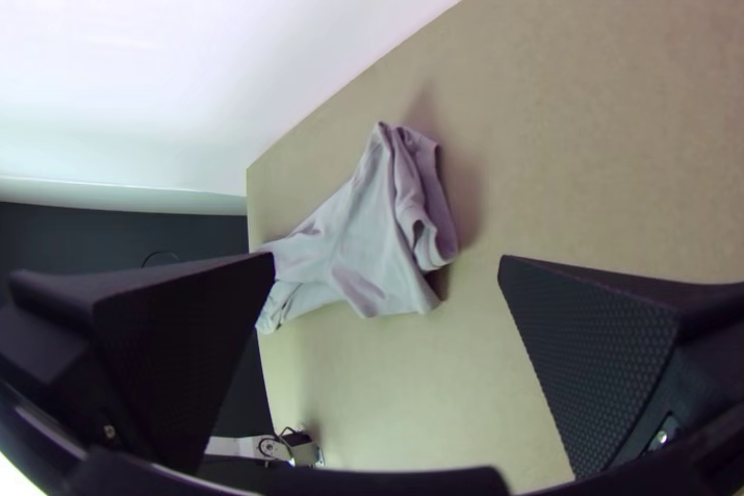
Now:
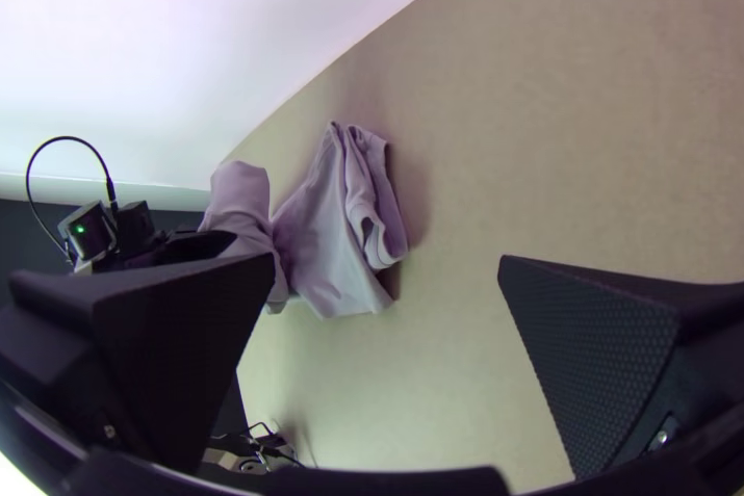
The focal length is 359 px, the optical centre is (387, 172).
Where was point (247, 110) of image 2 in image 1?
[277, 119]
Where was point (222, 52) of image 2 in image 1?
[254, 64]
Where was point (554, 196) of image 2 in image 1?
[573, 202]
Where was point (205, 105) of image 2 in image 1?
[236, 114]
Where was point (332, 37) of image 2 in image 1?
[361, 50]
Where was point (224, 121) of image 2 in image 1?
[254, 129]
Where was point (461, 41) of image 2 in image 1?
[486, 56]
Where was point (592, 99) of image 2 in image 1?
[608, 113]
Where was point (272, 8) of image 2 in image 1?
[303, 24]
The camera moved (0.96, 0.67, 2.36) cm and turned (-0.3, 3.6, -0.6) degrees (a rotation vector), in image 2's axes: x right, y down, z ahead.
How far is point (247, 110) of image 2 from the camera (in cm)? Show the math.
In image 1: (277, 119)
Lens distortion: too large to triangulate
Estimated depth ≈ 63.0 cm
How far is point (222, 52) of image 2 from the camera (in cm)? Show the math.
In image 1: (254, 64)
Lens distortion: too large to triangulate
Estimated depth ≈ 44.6 cm
